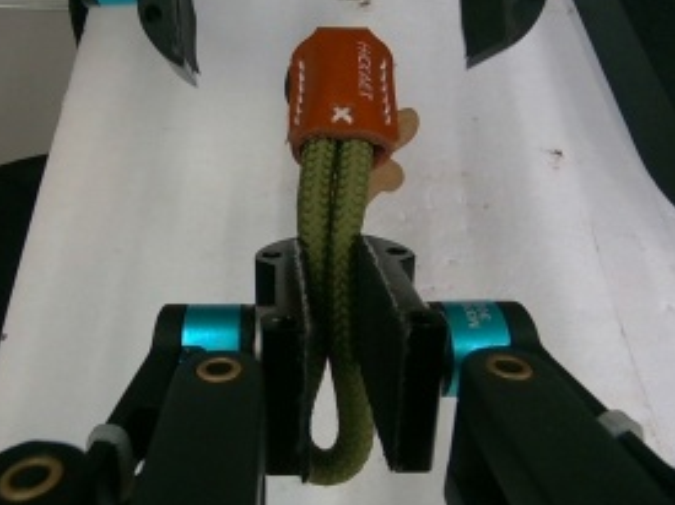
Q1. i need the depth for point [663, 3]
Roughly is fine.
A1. Roughly 34 centimetres

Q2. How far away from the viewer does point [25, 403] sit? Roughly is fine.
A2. Roughly 20 centimetres

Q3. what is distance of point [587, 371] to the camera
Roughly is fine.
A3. Roughly 22 centimetres

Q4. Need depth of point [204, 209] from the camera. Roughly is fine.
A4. Roughly 25 centimetres

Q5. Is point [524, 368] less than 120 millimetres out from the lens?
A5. Yes

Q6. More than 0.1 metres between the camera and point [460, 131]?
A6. Yes

